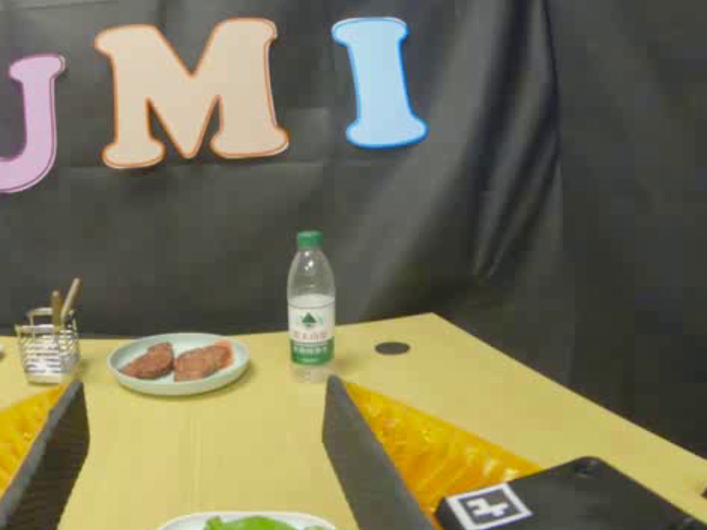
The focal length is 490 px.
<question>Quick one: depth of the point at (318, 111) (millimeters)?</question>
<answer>~1000 millimeters</answer>
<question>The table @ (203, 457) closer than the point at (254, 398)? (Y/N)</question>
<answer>Y</answer>
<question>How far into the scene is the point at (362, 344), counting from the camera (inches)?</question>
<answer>~34.0 inches</answer>
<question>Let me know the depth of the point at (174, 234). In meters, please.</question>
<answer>~0.967 meters</answer>
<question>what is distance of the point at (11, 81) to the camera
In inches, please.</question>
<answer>~32.2 inches</answer>
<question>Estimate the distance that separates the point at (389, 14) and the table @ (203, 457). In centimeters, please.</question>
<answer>~106.0 centimeters</answer>
